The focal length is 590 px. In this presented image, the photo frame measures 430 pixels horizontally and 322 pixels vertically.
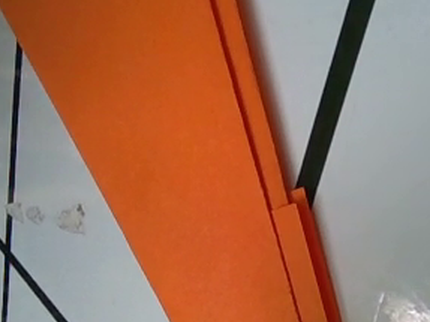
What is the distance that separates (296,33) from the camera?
0.278 feet

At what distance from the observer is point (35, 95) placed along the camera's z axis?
0.501 ft

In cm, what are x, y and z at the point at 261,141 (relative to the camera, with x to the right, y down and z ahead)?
(0.7, -0.3, 8.8)

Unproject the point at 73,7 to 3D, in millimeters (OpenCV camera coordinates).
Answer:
(-28, -31, 128)

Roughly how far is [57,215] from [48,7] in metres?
0.048

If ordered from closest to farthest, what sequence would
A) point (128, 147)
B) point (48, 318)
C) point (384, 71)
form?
point (384, 71)
point (128, 147)
point (48, 318)

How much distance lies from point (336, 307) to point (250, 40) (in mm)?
42

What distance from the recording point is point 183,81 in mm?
101

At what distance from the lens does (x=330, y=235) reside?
0.082m

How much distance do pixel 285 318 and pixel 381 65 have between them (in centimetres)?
3.9

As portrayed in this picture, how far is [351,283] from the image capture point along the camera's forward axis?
79mm

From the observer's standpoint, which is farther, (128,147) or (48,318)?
(48,318)

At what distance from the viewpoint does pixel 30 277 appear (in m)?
0.167

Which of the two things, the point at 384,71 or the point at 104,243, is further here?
the point at 104,243

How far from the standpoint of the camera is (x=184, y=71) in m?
0.100

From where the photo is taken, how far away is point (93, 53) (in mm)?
124

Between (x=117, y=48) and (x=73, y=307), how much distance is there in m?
0.067

